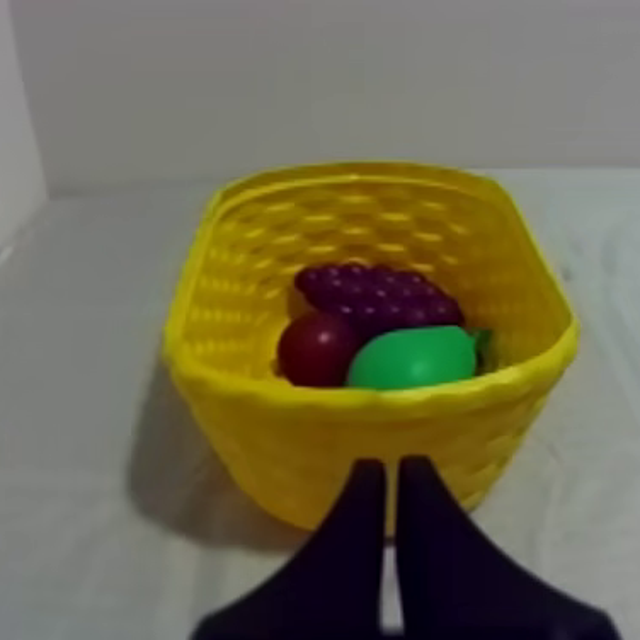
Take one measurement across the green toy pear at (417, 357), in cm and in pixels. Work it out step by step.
Real span ≈ 7.0 cm
Edges: (351, 364), (475, 352)
Span in pixels = √((475 − 351)² + (364 − 352)²) = 125 px
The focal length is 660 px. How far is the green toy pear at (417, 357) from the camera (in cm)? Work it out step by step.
Depth = focal length × real span / span in pixels = 660 × 7.0 / 125 = 37.0 cm
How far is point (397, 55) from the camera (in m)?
0.64
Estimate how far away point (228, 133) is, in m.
0.68
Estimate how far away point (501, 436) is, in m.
0.30
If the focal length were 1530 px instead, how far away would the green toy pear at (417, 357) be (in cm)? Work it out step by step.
Depth = focal length × real span / span in pixels = 1530 × 7.0 / 125 = 85.7 cm
